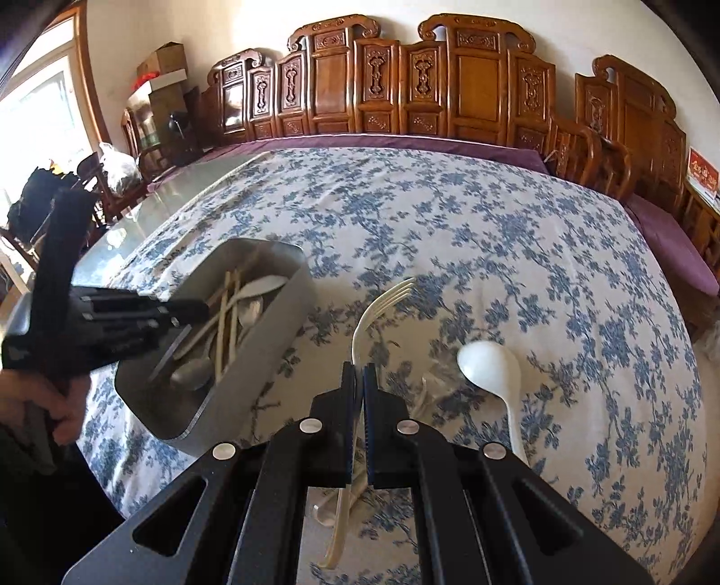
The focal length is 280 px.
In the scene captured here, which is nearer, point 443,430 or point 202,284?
point 443,430

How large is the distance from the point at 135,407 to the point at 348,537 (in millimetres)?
204

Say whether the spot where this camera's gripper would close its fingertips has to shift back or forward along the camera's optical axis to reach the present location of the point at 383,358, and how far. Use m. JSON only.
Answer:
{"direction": "forward", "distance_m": 0.100}

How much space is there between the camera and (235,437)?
0.619 feet

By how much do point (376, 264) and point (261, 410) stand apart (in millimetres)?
195

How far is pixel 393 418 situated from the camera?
87mm

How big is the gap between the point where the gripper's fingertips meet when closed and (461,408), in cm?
10.8

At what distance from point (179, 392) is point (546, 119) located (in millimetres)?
1409

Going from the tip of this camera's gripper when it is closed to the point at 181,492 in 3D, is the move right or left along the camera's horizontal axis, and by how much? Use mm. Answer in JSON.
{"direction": "left", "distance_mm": 46}

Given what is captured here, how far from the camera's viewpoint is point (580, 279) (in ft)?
0.86

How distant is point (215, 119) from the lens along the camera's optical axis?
1.40 m

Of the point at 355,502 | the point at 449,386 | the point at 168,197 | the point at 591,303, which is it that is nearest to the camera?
the point at 355,502

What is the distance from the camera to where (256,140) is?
1392 millimetres

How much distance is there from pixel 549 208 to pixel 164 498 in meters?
0.55

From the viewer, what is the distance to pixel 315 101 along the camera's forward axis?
1.14 m

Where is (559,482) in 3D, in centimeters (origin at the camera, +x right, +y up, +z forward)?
(15.1, -13.4, 13.3)

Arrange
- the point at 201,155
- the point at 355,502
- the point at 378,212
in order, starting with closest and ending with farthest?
the point at 355,502 → the point at 378,212 → the point at 201,155

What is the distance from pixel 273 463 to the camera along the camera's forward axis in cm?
6.2

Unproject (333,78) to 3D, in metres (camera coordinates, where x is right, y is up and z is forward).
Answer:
(-0.123, 1.114, 1.034)

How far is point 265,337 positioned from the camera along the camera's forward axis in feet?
0.68

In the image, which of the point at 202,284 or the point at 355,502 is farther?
the point at 202,284

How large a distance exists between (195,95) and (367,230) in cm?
209.2

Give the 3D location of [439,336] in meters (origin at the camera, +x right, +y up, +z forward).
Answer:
(0.072, -0.029, 0.238)

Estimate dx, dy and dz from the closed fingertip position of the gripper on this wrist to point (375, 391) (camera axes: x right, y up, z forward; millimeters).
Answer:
(5, 4, -29)

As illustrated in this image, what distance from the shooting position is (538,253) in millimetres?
300

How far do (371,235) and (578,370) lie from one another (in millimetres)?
287

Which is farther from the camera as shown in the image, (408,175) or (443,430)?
(408,175)
